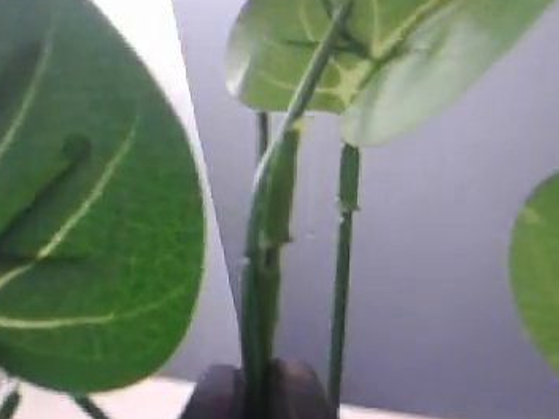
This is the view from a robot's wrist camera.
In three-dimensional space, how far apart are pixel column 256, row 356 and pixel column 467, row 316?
81.9 centimeters
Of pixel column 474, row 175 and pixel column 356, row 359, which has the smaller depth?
Pixel column 474, row 175
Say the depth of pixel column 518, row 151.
82.4 centimeters
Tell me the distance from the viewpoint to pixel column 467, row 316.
90.4 centimeters
